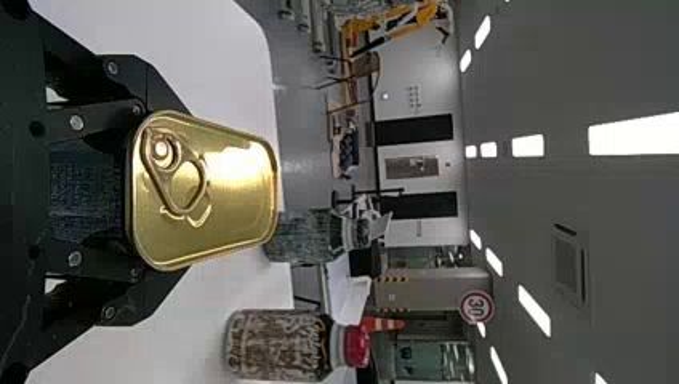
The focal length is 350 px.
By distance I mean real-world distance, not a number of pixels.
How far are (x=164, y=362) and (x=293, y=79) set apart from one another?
134.91 inches

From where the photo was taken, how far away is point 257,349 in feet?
1.02

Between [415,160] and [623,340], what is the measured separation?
5.55m

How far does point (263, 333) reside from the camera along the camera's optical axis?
316 mm

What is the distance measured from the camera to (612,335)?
121.72 inches

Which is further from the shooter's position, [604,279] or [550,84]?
[550,84]

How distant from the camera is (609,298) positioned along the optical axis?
10.224 ft

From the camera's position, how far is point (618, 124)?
2794 mm

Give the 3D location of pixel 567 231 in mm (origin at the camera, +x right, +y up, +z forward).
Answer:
(2510, -447, 3792)

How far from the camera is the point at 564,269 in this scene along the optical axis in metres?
3.88

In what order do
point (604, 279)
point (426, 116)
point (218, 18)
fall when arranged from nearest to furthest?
1. point (218, 18)
2. point (604, 279)
3. point (426, 116)

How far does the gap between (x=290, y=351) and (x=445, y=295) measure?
6811 millimetres

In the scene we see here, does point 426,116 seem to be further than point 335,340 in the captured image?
Yes

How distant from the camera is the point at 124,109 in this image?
11.2cm

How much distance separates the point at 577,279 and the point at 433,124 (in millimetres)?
4767

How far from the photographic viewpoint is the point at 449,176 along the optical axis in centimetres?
792.0

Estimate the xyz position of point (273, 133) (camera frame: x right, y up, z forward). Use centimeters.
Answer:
(-9.4, 8.1, 48.8)

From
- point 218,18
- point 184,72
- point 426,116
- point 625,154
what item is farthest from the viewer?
point 426,116

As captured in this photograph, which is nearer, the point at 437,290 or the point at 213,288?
the point at 213,288

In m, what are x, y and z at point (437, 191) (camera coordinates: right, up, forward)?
(2.266, -0.009, 8.021)

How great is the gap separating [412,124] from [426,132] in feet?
1.21

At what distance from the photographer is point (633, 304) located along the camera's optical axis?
281.3 cm

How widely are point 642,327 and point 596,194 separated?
1.16m
